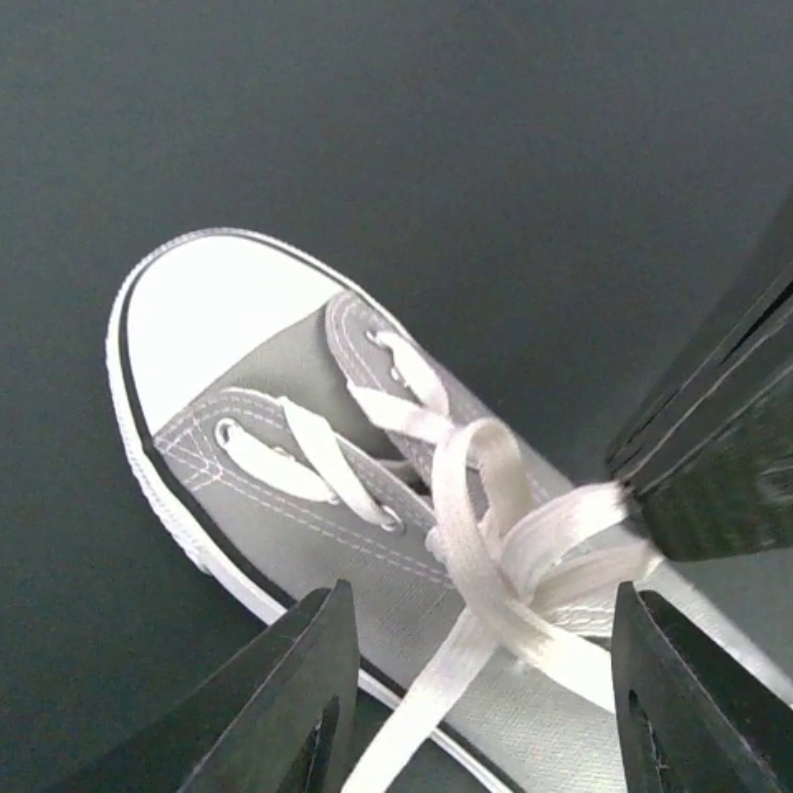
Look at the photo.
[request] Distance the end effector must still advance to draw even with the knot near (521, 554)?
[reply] 2.0 centimetres
